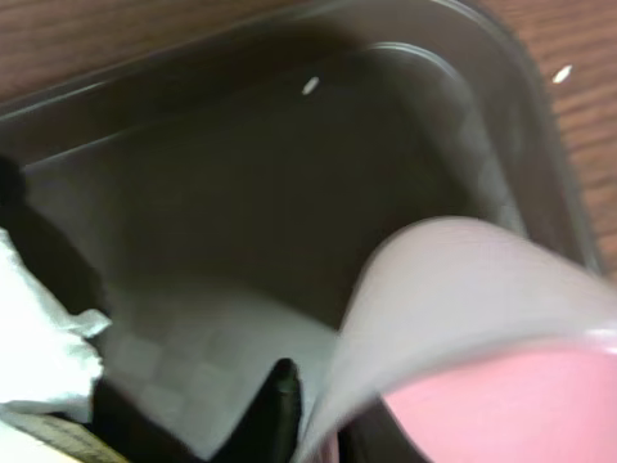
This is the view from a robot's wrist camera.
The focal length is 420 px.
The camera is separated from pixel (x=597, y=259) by 5.8 in.
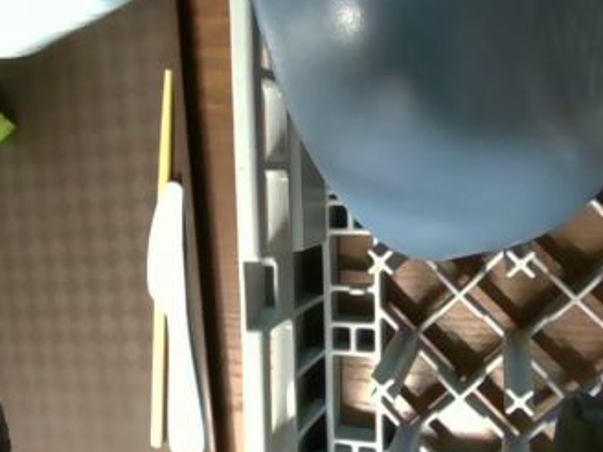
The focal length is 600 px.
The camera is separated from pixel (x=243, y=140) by 9.8 in.
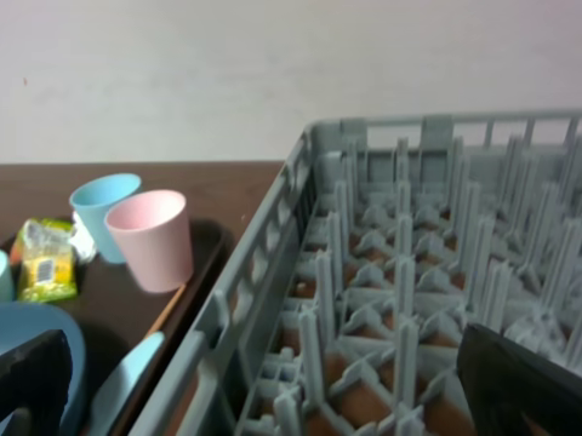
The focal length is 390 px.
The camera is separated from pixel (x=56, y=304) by 15.0 in.
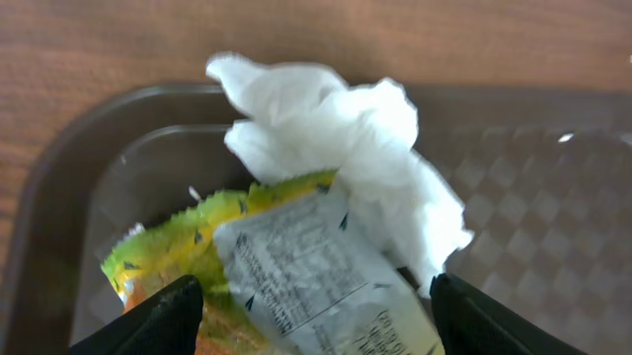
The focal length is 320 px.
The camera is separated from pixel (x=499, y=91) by 6.7 in.
